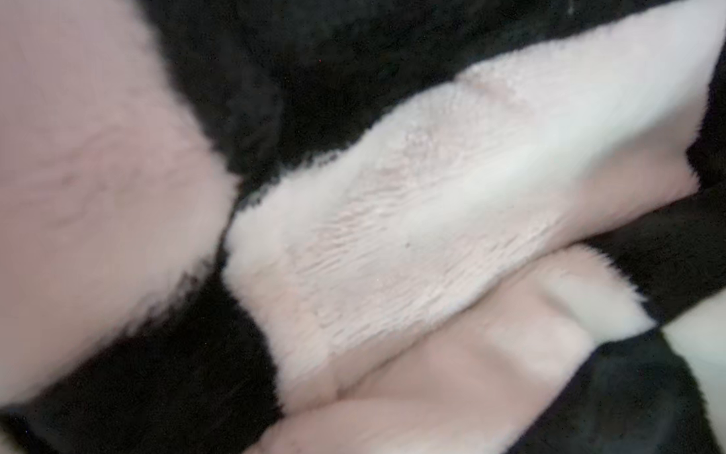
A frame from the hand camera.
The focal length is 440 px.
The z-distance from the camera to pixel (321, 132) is 7.7 cm.
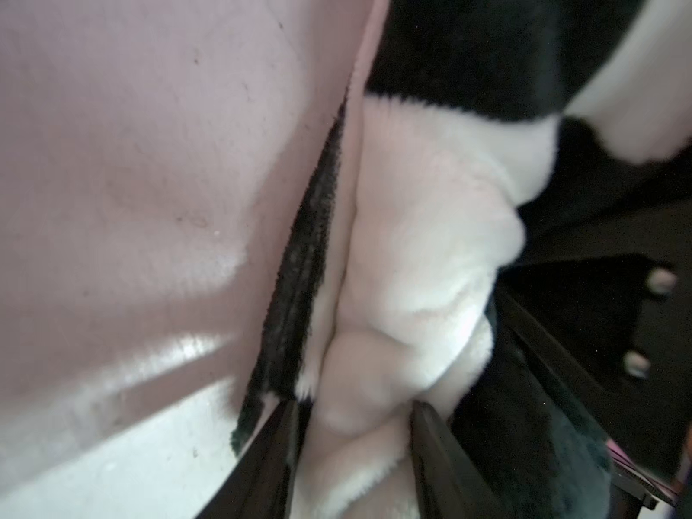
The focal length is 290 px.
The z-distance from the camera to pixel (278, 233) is 9.7 cm.
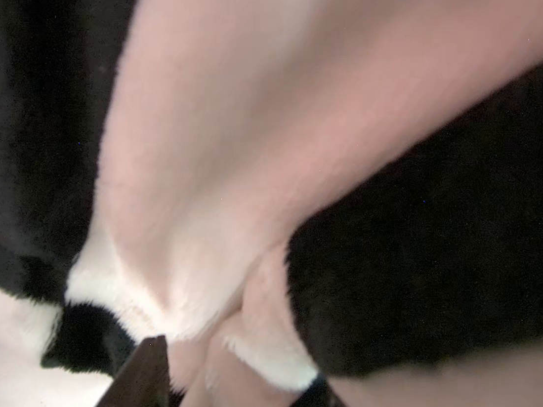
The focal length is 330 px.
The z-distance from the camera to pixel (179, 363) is 12.5 cm.
